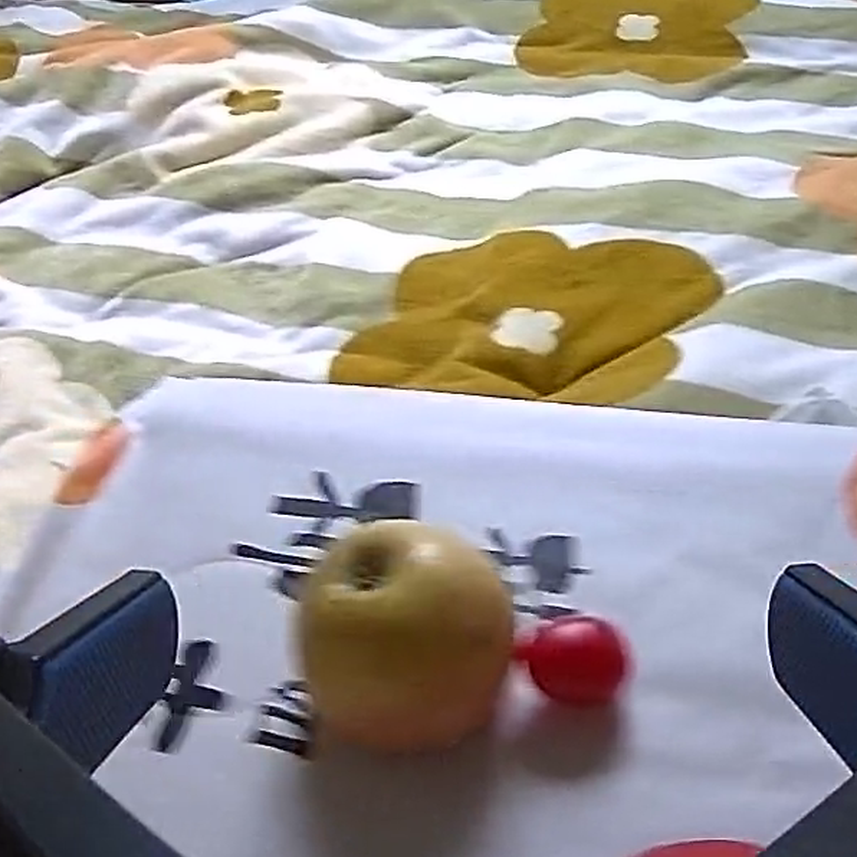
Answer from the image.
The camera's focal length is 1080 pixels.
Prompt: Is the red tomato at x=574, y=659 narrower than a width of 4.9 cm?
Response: Yes.

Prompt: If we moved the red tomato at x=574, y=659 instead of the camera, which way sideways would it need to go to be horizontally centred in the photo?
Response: Left.

